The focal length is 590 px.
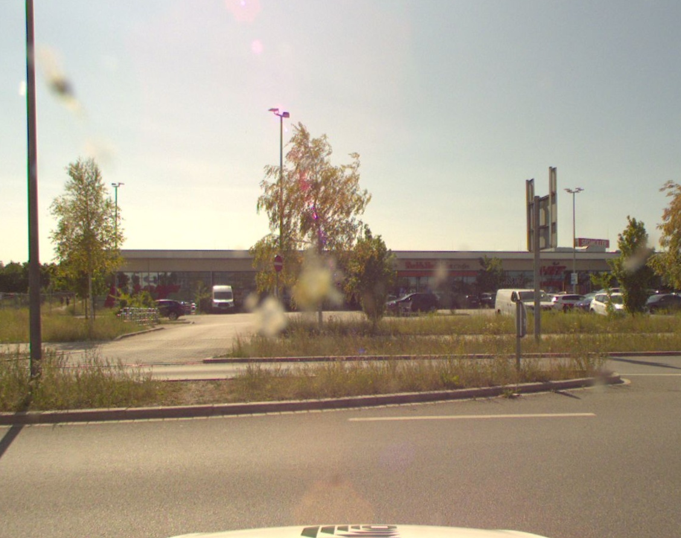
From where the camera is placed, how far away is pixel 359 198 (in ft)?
74.4

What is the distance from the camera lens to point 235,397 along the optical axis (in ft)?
25.4

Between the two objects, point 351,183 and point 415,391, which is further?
point 351,183

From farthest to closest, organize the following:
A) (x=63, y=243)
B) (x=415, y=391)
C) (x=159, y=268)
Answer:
(x=159, y=268), (x=63, y=243), (x=415, y=391)

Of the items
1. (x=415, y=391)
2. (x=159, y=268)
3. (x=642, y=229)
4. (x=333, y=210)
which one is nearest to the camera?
(x=415, y=391)

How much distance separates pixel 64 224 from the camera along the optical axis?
22.4 metres

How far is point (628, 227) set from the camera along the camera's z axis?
94.4 feet

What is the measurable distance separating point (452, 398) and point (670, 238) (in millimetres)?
18540

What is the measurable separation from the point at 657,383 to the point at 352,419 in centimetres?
558

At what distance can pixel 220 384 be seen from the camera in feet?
29.6

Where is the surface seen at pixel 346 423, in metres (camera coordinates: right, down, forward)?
(0.06, 1.79, 6.77)

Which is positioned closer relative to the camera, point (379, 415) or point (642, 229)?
point (379, 415)

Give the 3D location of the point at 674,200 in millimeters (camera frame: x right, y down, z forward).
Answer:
(12819, -2575, 22668)

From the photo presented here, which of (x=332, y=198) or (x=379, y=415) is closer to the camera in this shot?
(x=379, y=415)

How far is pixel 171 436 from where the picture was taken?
6168 mm

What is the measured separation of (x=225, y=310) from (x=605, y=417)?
49.6 m

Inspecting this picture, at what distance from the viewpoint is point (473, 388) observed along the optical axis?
8.41 meters

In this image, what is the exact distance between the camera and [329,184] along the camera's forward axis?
73.3ft

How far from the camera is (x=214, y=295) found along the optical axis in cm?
5583

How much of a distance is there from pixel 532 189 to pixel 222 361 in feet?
32.6

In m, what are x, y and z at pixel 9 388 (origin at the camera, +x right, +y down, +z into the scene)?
(-4.29, 1.53, 7.51)

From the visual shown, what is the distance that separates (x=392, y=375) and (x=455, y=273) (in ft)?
211

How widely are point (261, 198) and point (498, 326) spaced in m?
10.2
